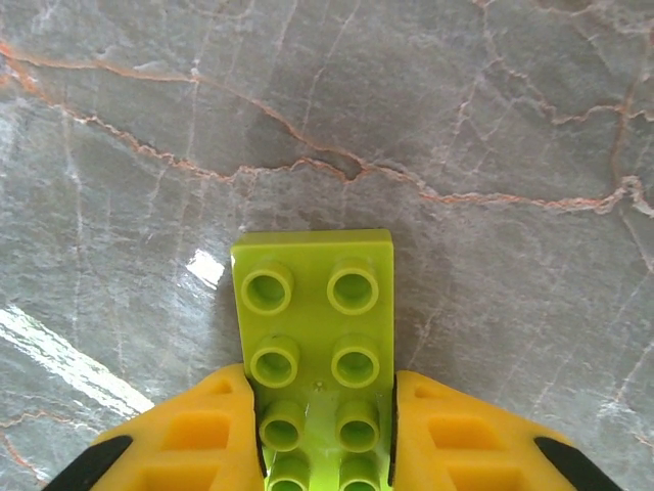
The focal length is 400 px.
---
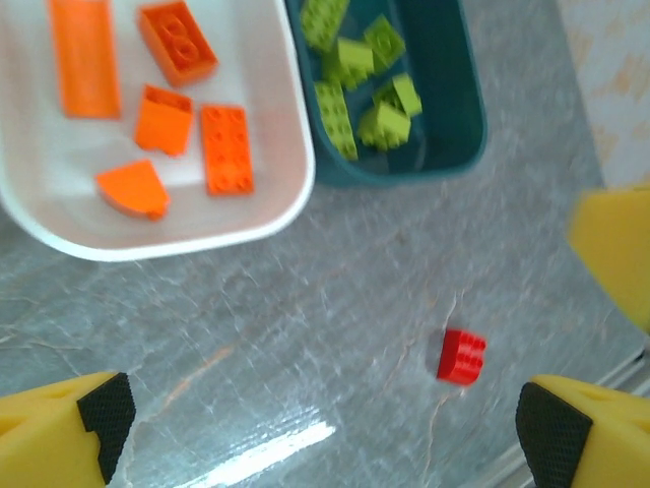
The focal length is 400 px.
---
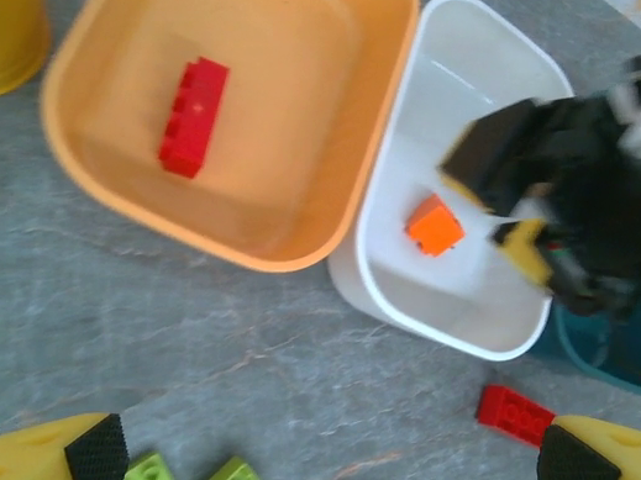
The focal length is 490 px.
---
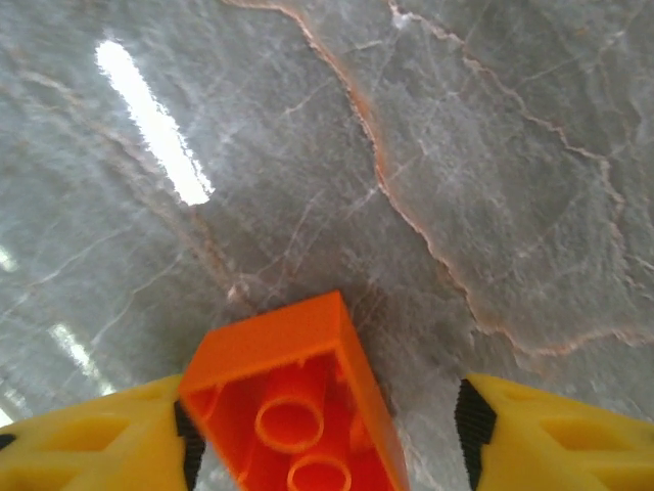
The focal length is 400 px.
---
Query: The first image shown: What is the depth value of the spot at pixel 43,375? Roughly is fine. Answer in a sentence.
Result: The depth is 98 millimeters.
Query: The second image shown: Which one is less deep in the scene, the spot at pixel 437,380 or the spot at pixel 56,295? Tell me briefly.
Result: The spot at pixel 56,295, by the look of it.
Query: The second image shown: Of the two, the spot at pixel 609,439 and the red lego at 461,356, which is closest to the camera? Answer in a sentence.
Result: The spot at pixel 609,439 is nearer.
